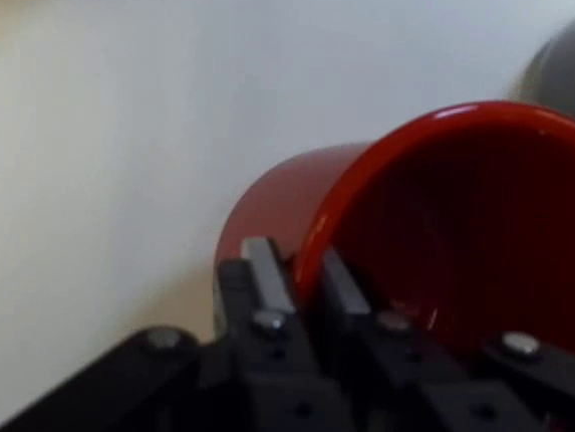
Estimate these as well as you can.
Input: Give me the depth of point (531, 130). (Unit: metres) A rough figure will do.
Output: Approx. 0.17 m
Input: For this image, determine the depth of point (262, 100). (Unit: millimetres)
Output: Approx. 267 mm
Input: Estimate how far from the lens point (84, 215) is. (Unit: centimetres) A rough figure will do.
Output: Approx. 25 cm
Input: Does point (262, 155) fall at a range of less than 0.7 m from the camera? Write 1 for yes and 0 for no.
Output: 1
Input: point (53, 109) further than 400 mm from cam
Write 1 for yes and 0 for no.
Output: 0
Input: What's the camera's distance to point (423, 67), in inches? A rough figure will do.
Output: Approx. 11 in
